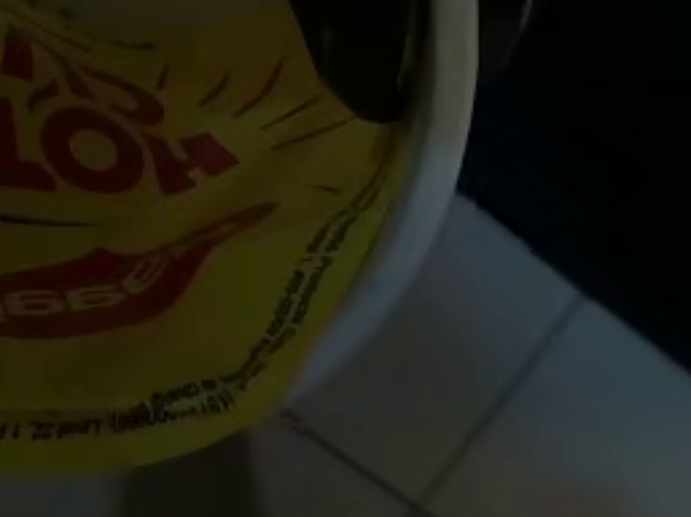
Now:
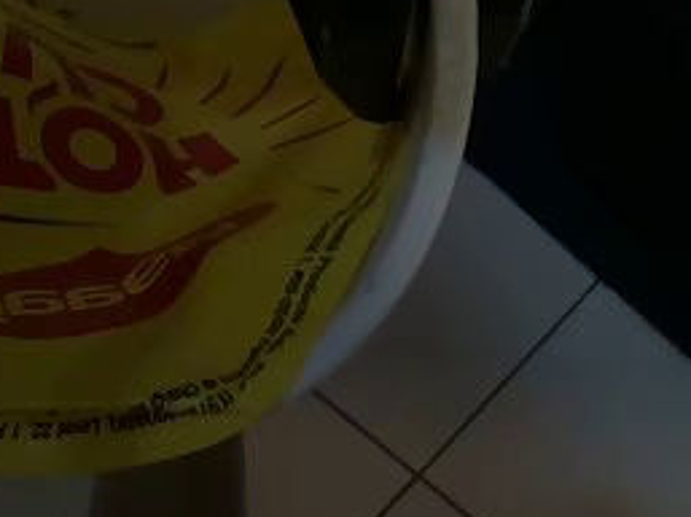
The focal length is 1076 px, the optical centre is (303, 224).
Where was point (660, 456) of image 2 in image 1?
[659, 465]
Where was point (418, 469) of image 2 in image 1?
[415, 502]
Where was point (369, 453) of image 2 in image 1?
[367, 488]
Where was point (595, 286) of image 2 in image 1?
[584, 303]
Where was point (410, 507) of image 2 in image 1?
out of view
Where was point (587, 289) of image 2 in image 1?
[575, 306]
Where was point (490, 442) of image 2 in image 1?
[489, 466]
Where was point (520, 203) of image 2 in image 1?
[501, 222]
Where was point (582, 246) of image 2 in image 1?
[566, 261]
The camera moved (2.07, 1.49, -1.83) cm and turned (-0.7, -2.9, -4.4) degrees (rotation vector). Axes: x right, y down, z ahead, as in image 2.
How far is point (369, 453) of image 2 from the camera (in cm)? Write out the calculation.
In image 1: (367, 488)
Lens distortion: small
Without the rotation = (367, 488) rotated by (0.7, 2.9, 4.4) degrees = (402, 481)
Shift in x = 402 − 369 = 33 px
Pixels from centre = 402 − 303 = 99 px
Depth = (focal length × move right − pixels from centre × move ahead) ÷ shift = (1076 × 2.07 − 99 × (-1.83)) ÷ 33 = (2227.32 − (-181.17)) ÷ 33 = 2408.49 ÷ 33 = 73.0 cm
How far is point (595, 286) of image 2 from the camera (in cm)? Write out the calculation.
In image 1: (584, 303)
Lens distortion: small
Without the rotation = (584, 303) rotated by (0.7, 2.9, 4.4) degrees = (636, 315)
Shift in x = 636 − 595 = 41 px
Pixels from centre = 636 − 303 = 333 px
Depth = (focal length × move right − pixels from centre × move ahead) ÷ shift = (1076 × 2.07 − 333 × (-1.83)) ÷ 41 = (2227.32 − (-609.39)) ÷ 41 = 2836.71 ÷ 41 = 69.2 cm
